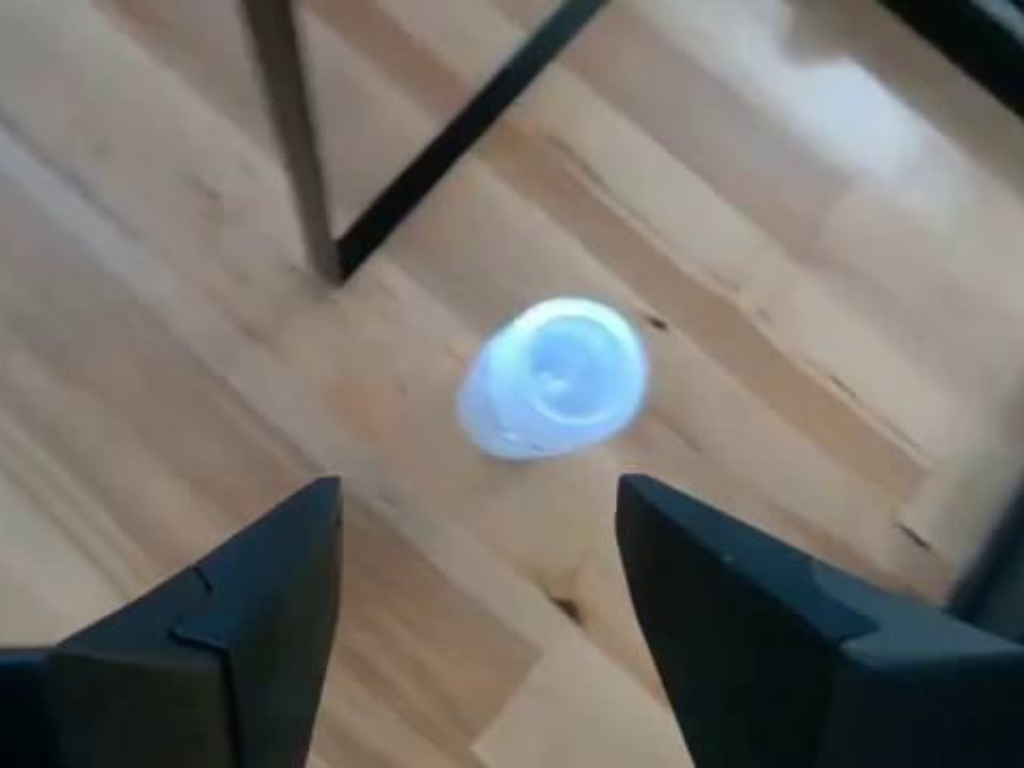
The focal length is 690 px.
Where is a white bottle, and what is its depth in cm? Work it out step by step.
Position in the image: (557, 382)
Edge pixels: (528, 311), (574, 448)
Span in pixels = sqrt((574 - 528)**2 + (448 - 311)**2) = 145 px
Real span ~ 3.1 cm
Distance from the camera = focal length * real span / span in pixels = 690 * 3.1 / 145 = 14.8 cm
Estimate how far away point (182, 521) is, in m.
0.193
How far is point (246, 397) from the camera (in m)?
0.200
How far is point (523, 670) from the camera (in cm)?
19.8
